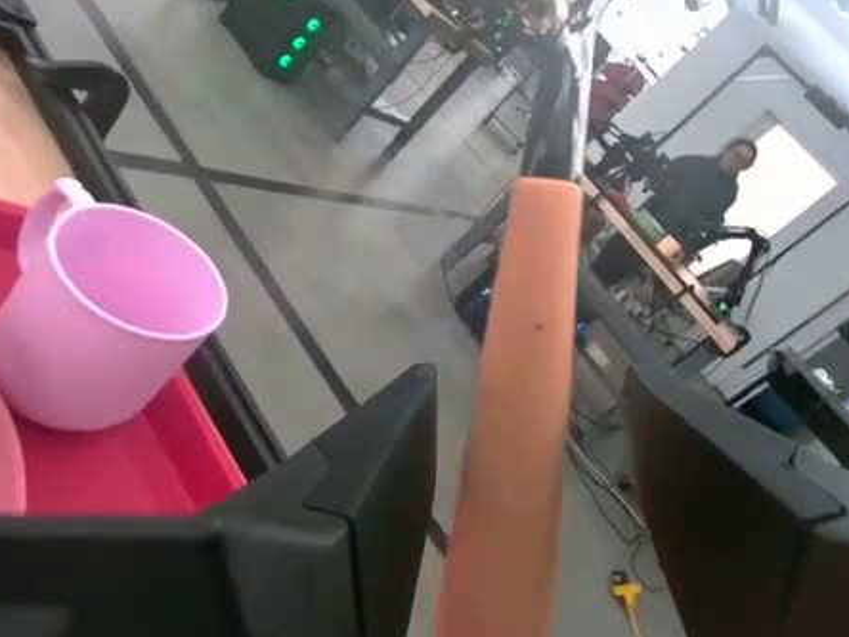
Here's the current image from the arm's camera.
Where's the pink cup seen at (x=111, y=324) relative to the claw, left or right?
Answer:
Pretty sure it's left.
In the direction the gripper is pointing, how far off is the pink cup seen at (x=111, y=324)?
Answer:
Something like 14.6 cm.
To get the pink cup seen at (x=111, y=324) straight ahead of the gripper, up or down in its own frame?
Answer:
Go down.
